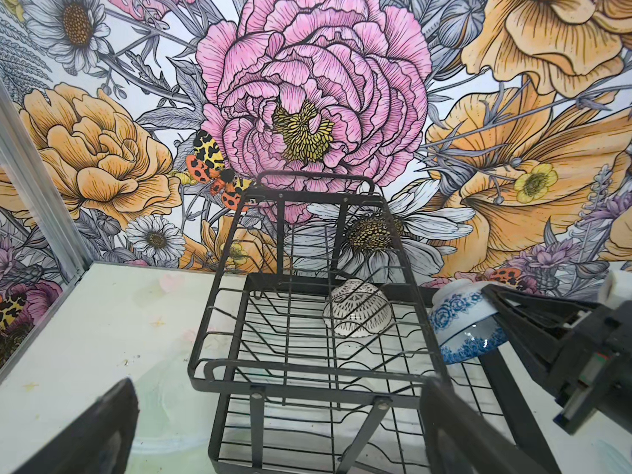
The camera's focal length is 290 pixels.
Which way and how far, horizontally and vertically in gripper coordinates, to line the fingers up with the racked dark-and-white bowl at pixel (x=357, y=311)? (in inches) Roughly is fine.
It's 5 in right and 8 in down in the gripper's frame.
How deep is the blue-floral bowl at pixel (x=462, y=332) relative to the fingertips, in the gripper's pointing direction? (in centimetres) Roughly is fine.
Approximately 16 cm.
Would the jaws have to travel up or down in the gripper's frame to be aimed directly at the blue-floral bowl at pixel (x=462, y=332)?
In the gripper's frame, pointing straight at the blue-floral bowl at pixel (x=462, y=332) requires the gripper to move down.
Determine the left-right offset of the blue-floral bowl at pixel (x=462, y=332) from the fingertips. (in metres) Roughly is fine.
Close to 0.19 m right.
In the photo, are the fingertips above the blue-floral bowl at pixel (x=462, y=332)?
No.
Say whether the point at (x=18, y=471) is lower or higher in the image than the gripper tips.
In the image, the point at (x=18, y=471) appears lower than the gripper tips.
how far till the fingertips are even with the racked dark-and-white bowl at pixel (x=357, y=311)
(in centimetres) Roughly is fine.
That'd be 29 cm.
